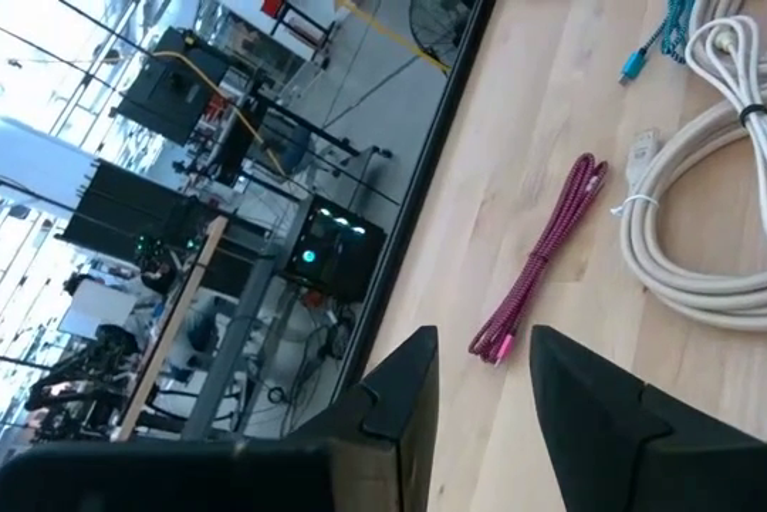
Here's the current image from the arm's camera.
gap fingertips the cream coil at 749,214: 0.200 m
